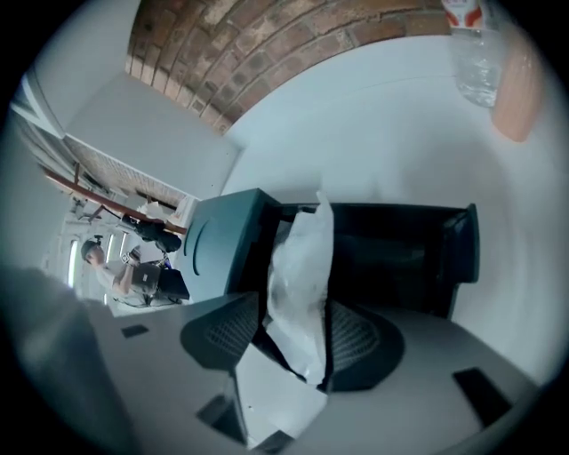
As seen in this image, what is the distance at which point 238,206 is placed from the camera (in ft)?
0.439

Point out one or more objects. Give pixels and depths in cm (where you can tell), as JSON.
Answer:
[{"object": "white bench", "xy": [374, 116], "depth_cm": 13.3}, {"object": "dark teal box", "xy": [458, 252]}]

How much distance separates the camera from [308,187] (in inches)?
7.01

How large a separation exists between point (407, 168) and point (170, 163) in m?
0.474

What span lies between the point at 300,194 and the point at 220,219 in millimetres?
110

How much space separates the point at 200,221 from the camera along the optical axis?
209 mm

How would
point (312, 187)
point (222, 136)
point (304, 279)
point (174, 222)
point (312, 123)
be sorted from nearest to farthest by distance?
point (304, 279) → point (312, 187) → point (312, 123) → point (222, 136) → point (174, 222)

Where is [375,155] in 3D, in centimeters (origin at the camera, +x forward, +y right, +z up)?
(12.7, 9.9, 8.2)

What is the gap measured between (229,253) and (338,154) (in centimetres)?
17.6

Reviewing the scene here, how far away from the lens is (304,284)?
0.079 metres

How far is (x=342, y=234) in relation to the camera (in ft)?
0.405

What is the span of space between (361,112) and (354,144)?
6.7cm

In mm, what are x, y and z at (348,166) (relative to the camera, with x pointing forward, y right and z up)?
(147, 71, 73)

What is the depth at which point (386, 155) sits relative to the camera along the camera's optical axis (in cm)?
11.8

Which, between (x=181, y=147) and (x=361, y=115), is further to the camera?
(x=181, y=147)

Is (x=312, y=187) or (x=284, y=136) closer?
(x=312, y=187)

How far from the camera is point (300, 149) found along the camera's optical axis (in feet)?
0.693

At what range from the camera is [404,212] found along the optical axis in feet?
0.224
